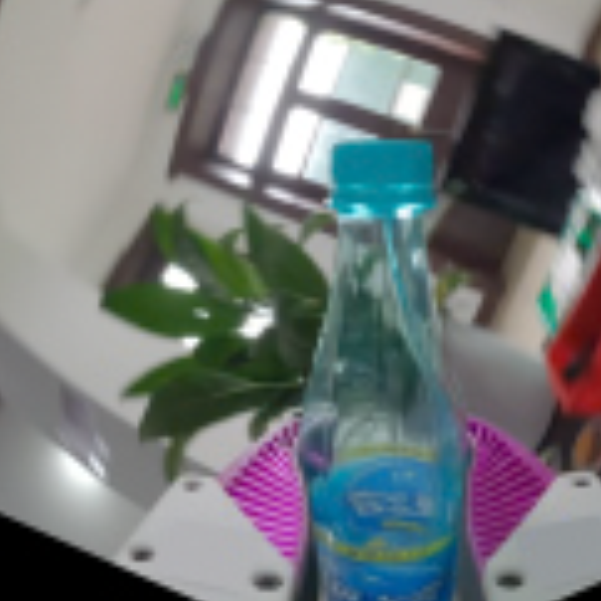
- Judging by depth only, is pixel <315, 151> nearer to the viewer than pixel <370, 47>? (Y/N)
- N
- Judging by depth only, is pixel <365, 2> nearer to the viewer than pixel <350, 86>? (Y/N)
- Y
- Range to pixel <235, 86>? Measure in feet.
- 13.5 ft
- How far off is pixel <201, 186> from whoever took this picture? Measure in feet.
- 14.1 ft
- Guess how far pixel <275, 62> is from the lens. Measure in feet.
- 12.7 ft
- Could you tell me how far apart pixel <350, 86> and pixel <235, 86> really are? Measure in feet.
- 4.0 ft
